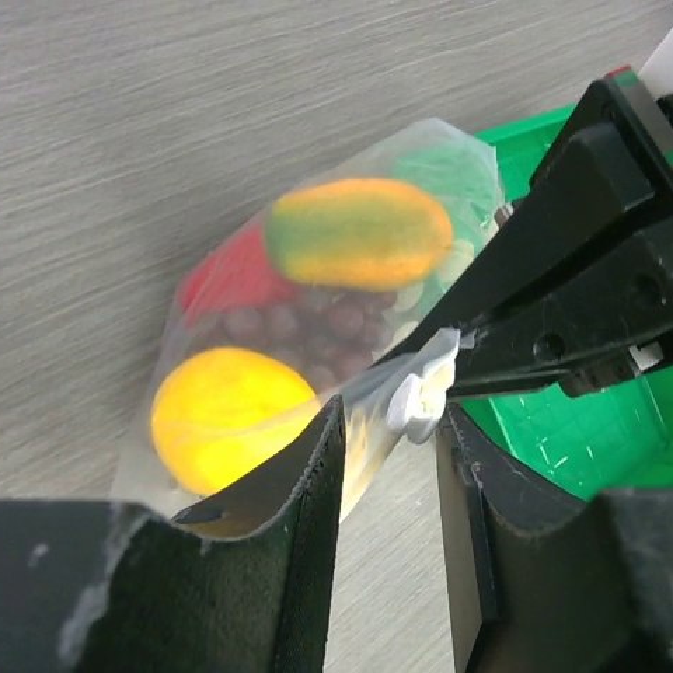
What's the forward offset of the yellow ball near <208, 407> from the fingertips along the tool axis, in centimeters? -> Approximately 5.0 cm.
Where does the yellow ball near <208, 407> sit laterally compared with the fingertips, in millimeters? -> Left 84 mm.
